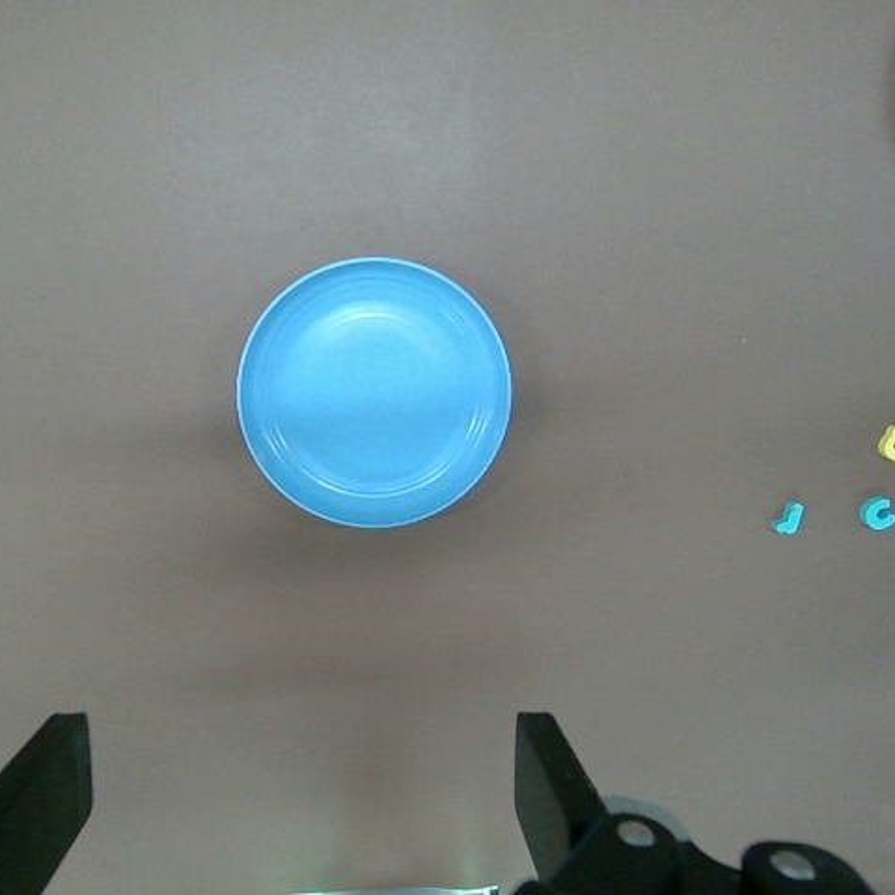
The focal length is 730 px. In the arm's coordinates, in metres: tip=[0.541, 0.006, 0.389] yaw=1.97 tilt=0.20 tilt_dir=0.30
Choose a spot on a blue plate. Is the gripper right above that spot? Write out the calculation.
Blue plate: pixel (375, 371)
Going straight down, the gripper lands at: (346, 390)
Offset right in the image ≈ 0.022 m
Offset up in the image ≈ 0.014 m
Image right, in the arm's axes = (cos(yaw), sin(yaw)) = (cos(1.97), sin(1.97)) = (-0.389, 0.921)
Image up, in the arm's axes = (-sin(yaw), cos(yaw)) = (-0.921, -0.389)
Move = offset right · image right + offset up · image up = 0.022 · (-0.389, 0.921) + 0.014 · (-0.921, -0.389) = (-0.021, 0.015) m
Target = tip + move = (0.541, 0.006) + (-0.021, 0.015) = (0.520, 0.021) m
Length of the move = √((-0.021)² + 0.015²) = 0.026 m
Lined up (within 0.02 m)? 0.026 ≥ 0.02, so no
